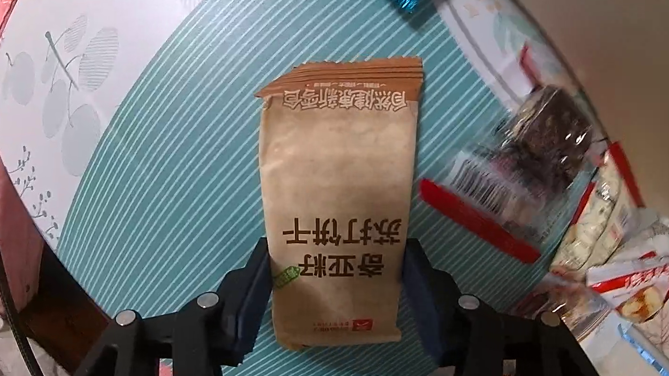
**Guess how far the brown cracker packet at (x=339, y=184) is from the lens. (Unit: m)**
Roughly 0.099 m from the viewpoint.

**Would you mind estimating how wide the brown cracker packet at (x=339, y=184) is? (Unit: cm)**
5.3 cm, roughly.

